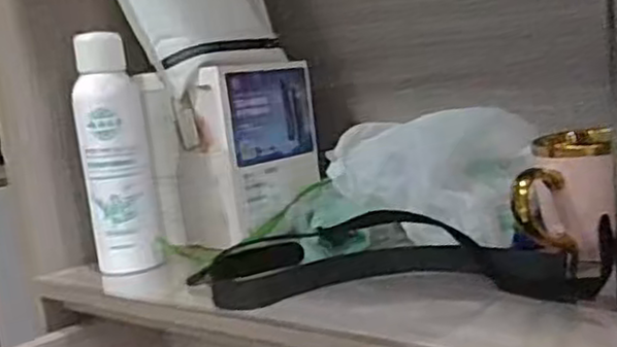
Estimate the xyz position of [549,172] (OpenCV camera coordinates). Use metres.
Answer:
(0.166, -0.001, 0.479)

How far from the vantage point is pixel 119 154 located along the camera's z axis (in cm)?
63.4

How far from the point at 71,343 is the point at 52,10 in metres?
0.283

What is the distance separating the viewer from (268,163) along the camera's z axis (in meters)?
0.702

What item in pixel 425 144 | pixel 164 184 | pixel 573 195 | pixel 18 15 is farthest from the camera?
pixel 164 184

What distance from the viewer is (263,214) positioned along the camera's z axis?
684 mm

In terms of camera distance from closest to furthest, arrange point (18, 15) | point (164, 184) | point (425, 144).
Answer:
point (425, 144) → point (18, 15) → point (164, 184)

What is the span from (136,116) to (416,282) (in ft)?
0.922

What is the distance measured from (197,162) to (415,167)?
8.78 inches

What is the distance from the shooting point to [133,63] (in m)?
0.677

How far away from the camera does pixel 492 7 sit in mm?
728

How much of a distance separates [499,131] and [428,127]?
56 millimetres

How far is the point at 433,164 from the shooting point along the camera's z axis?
1.790 ft

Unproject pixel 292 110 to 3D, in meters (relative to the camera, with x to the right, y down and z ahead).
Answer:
(-0.011, -0.061, 0.720)

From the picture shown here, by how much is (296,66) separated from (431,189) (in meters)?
0.248

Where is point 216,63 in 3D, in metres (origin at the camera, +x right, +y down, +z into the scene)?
(-0.076, -0.097, 0.667)

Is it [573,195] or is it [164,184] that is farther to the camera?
[164,184]

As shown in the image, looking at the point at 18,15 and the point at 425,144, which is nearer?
the point at 425,144

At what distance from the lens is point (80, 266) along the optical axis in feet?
2.307

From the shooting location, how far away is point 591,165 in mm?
469

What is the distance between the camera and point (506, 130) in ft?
1.820
